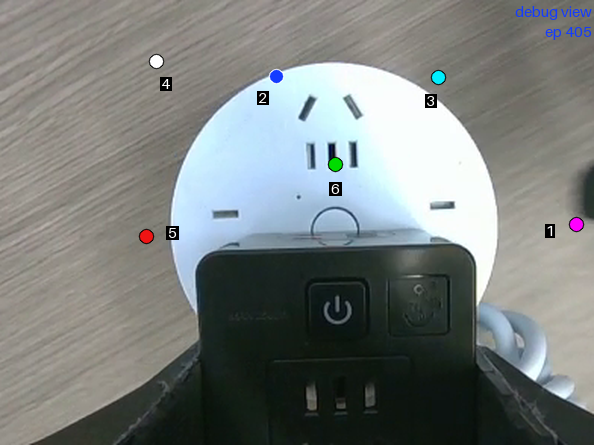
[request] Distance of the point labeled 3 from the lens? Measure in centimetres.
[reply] ~26 centimetres
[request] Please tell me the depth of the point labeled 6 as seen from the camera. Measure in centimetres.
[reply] ~18 centimetres
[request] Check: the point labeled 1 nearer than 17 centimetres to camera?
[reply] No
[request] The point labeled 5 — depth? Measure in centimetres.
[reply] ~26 centimetres
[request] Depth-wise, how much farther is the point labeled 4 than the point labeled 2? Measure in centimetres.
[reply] ~7 centimetres
